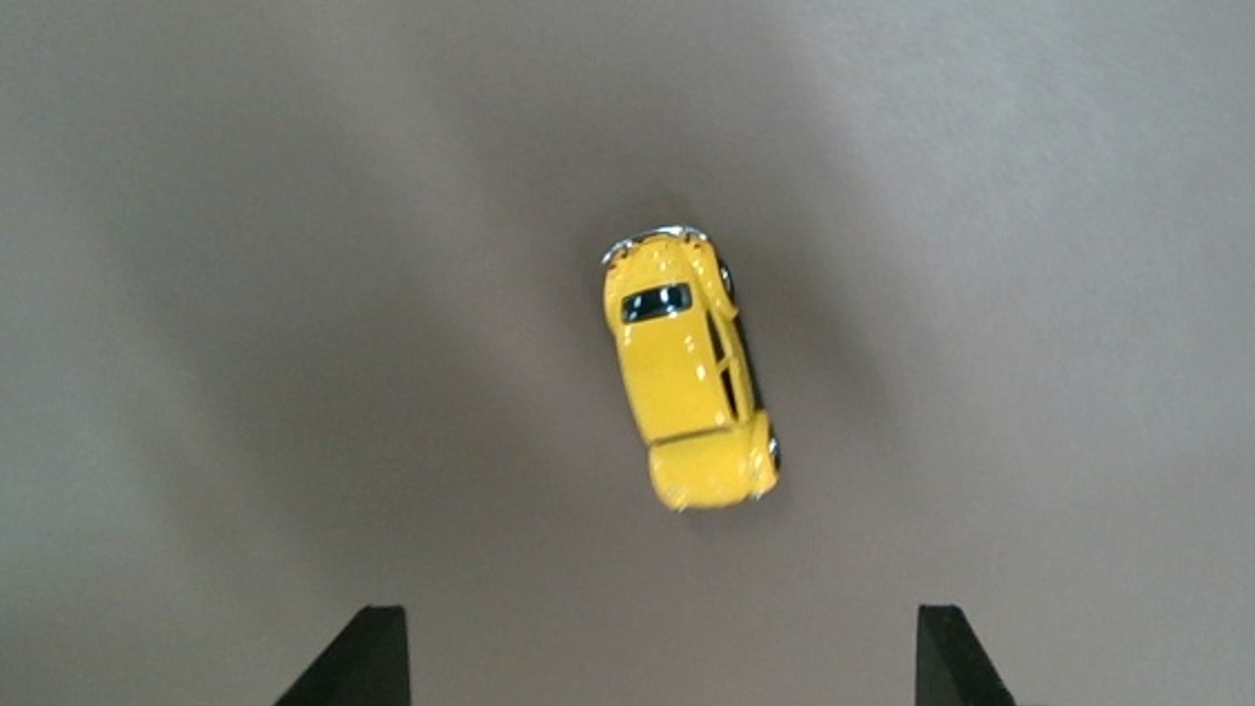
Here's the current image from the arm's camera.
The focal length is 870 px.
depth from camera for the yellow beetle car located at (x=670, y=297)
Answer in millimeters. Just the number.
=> 302
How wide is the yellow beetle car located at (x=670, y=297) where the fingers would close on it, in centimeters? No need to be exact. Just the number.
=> 5
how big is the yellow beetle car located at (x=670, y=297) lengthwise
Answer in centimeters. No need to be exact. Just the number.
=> 10
